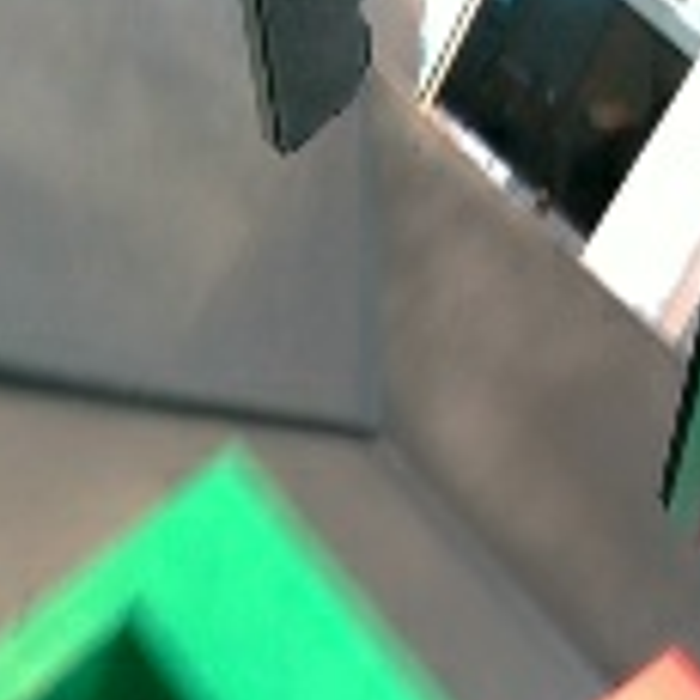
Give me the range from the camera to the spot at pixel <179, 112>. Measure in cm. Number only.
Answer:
48.5
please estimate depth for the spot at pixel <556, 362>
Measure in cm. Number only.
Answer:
58.7
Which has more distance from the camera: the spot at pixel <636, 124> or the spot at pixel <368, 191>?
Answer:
spot at pixel <636, 124>
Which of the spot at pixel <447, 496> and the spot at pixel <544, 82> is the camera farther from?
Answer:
spot at pixel <544, 82>
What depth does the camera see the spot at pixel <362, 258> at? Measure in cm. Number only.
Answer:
63.4
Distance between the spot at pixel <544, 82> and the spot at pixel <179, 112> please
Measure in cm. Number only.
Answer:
264.6
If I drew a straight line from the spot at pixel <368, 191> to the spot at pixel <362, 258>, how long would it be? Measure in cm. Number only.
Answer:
4.1
